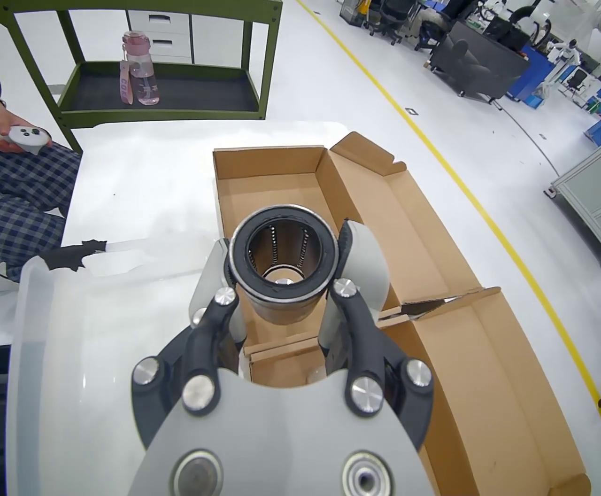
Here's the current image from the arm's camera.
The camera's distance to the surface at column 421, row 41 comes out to 11.2 ft.
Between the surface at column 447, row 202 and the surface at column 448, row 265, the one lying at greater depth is the surface at column 447, row 202.
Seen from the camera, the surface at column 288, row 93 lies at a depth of 6.0 ft.
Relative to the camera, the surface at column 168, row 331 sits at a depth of 1.0 ft.
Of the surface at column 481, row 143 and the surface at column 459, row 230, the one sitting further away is the surface at column 481, row 143.
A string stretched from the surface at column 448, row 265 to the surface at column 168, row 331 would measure 1.7 ft.
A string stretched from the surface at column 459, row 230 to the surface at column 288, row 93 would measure 5.5 ft.
